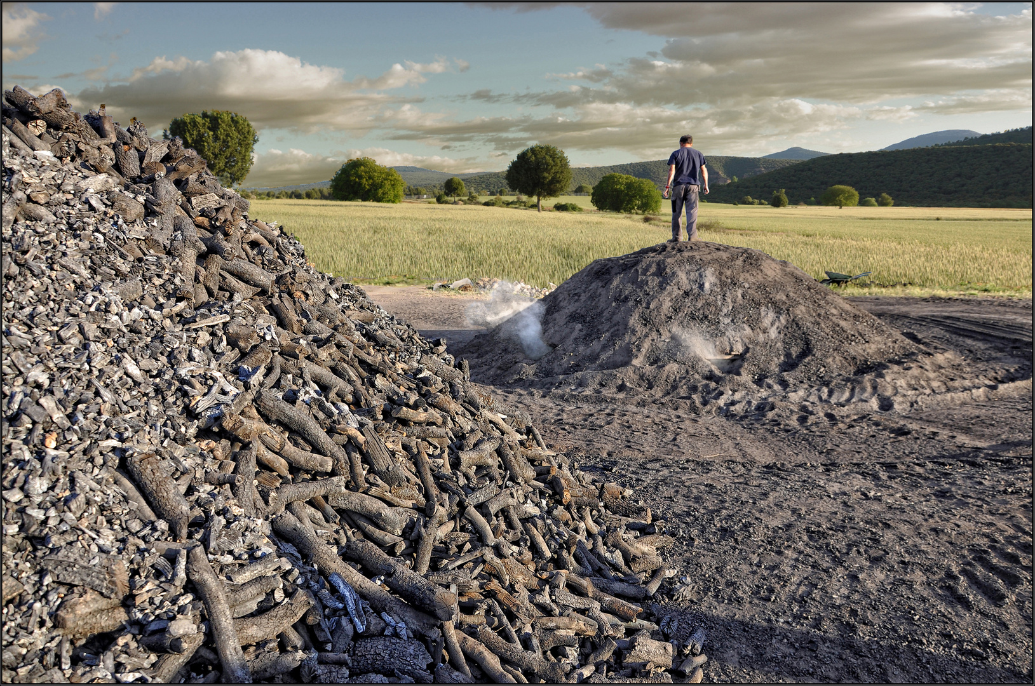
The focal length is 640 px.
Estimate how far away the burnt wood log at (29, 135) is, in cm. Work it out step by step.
Edges: (7, 120), (46, 151)
Actual span: about 35.8 cm
Span in the image = sqrt((46 - 7)^2 + (151 - 120)^2) = 50 px
Distance from the camera = focal length * actual span / span in the image = 640 * 35.8 / 50 = 458.2 cm
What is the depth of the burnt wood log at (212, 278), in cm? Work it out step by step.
Edges: (216, 254), (209, 296)
Actual span: about 31.2 cm
Span in the image = sqrt((216 - 209)^2 + (296 - 254)^2) = 43 px
Distance from the camera = focal length * actual span / span in the image = 640 * 31.2 / 43 = 464.4 cm
